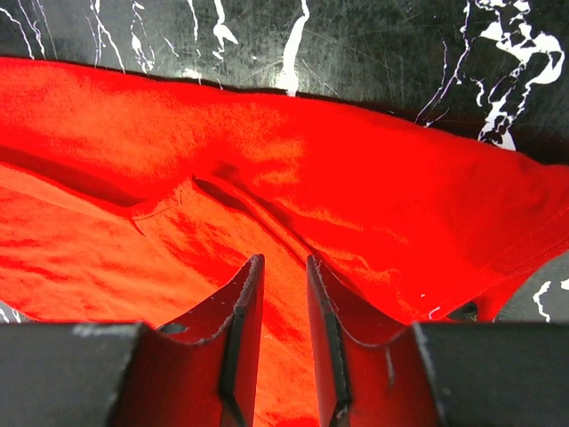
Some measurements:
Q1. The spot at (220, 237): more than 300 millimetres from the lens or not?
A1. No.

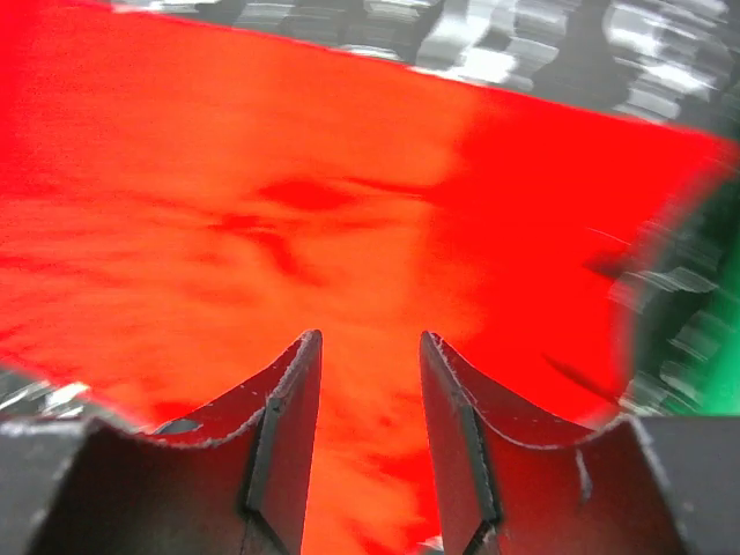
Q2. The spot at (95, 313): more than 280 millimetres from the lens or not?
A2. Yes.

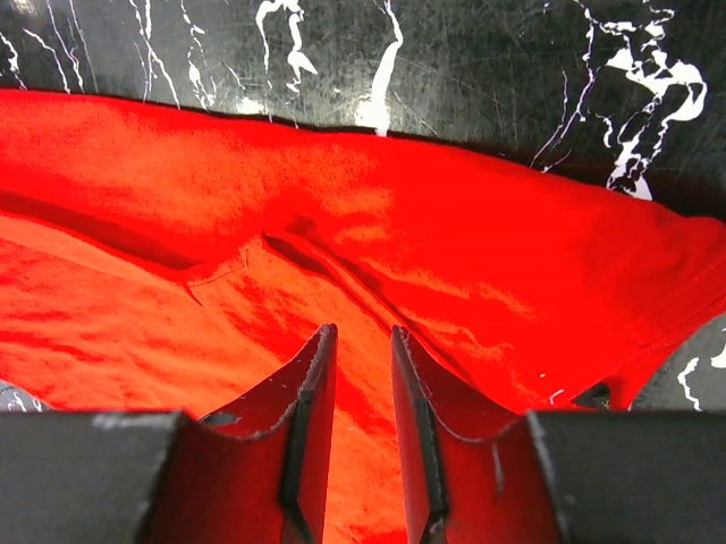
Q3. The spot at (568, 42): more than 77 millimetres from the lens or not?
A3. Yes.

